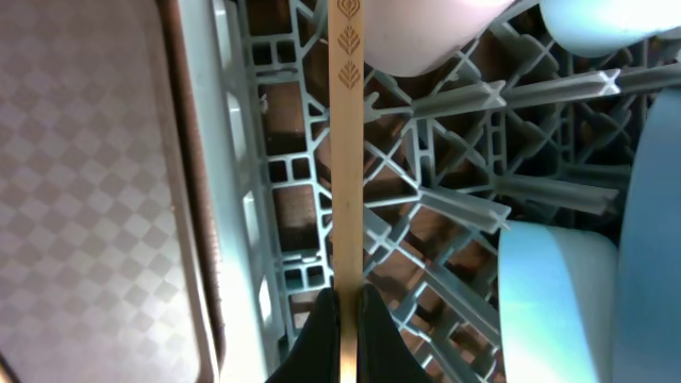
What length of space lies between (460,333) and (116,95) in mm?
267

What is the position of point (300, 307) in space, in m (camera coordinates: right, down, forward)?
(-0.024, 0.076, 0.222)

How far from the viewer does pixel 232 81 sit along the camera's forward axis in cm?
12.8

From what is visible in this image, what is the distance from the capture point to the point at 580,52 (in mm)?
204

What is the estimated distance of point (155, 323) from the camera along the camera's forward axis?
0.215 m

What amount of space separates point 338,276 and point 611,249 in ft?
0.435

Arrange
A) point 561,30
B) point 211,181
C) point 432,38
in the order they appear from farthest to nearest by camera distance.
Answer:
point 561,30
point 432,38
point 211,181

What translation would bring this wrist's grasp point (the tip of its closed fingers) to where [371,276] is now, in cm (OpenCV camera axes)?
(2.3, 2.2, 13.5)

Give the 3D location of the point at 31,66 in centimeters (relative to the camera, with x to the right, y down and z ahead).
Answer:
(-16.8, -6.8, 18.7)

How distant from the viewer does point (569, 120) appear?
8.62 inches

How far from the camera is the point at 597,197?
0.493ft

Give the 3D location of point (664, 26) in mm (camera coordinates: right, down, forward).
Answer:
(153, -77, 161)

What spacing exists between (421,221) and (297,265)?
87mm

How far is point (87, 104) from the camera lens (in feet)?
0.636

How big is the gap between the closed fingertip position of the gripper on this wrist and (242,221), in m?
0.047

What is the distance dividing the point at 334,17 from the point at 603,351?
14.6 cm

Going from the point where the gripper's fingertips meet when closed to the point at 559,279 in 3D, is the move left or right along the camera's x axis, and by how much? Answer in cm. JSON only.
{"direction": "right", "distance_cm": 9.2}

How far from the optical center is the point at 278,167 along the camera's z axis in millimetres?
202

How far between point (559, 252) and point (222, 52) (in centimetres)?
15.9

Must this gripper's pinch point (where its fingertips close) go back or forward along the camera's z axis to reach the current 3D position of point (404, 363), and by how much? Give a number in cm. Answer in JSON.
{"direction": "back", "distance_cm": 3.8}

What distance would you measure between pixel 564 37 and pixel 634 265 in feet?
0.465

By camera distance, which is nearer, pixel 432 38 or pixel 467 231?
pixel 432 38

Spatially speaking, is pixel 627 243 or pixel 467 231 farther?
pixel 467 231

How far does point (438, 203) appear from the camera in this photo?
0.190 m

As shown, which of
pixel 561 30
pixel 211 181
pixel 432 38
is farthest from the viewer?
pixel 561 30

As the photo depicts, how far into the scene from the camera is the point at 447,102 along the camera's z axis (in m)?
0.164

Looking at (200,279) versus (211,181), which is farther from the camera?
(200,279)
